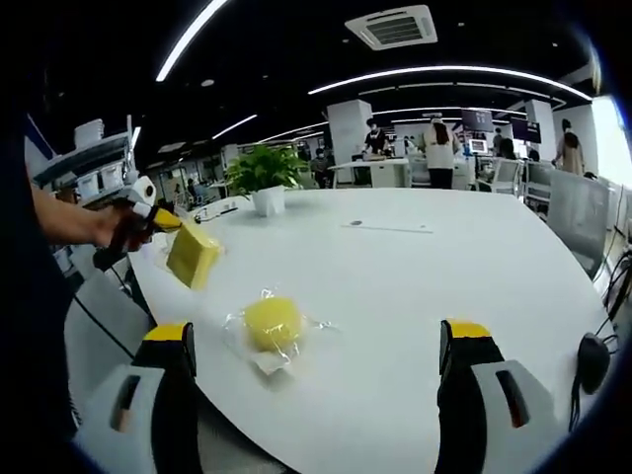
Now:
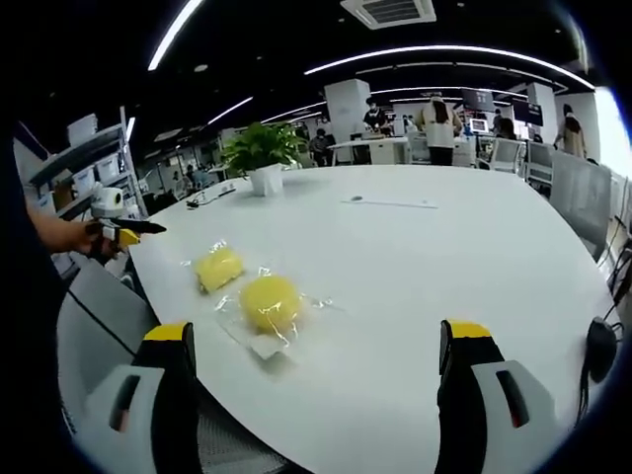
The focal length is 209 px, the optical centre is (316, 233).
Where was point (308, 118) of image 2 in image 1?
[310, 138]
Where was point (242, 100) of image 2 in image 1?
[246, 117]
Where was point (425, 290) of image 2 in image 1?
[419, 313]
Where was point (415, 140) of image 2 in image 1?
[415, 162]
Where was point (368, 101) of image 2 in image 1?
[369, 122]
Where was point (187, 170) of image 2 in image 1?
[188, 183]
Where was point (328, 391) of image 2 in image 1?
[327, 405]
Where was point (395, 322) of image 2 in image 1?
[391, 343]
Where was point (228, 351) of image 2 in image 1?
[231, 366]
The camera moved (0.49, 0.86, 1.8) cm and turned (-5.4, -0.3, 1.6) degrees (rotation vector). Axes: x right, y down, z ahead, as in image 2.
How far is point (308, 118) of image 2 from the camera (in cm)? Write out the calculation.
In image 1: (310, 138)
Lens distortion: too large to triangulate
Depth ≈ 542.5 cm
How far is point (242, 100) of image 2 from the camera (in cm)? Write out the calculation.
In image 1: (246, 117)
Lens distortion: too large to triangulate
Depth ≈ 435.6 cm
